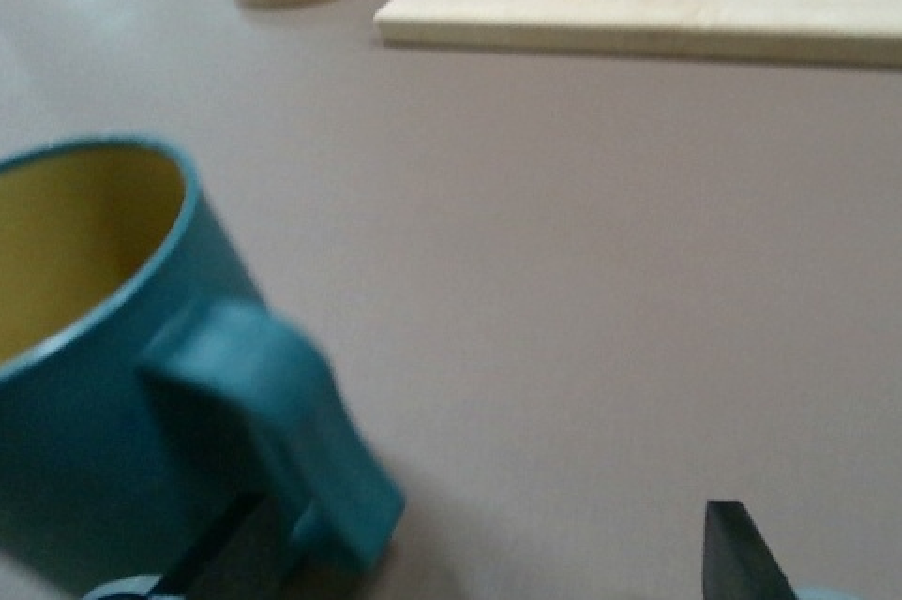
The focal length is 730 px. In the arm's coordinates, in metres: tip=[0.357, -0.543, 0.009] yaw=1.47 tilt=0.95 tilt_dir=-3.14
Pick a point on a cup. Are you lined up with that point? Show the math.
Cup: at (45, 351)
Spot straight below the gripper: (506, 572)
Error right in the image: about -0.056 m
Error up in the image: about -0.004 m
Image right, in the arm's axes = (cos(yaw), sin(yaw)) = (cos(1.47), sin(1.47)) = (0.101, 0.995)
Image up, in the arm's axes = (-sin(yaw), cos(yaw)) = (-0.995, 0.101)
Move = error right * image right + error up * image up = -0.056 * (0.101, 0.995) + (-0.004) * (-0.995, 0.101) = (-0.002, -0.056) m
New position = tip + move = (0.357, -0.543) + (-0.002, -0.056) = (0.355, -0.599) m
Distance to move = sqrt((-0.002)^2 + (-0.056)^2) = 0.056 m
Lined up (within 0.02 m)? 0.056 >= 0.02, so no
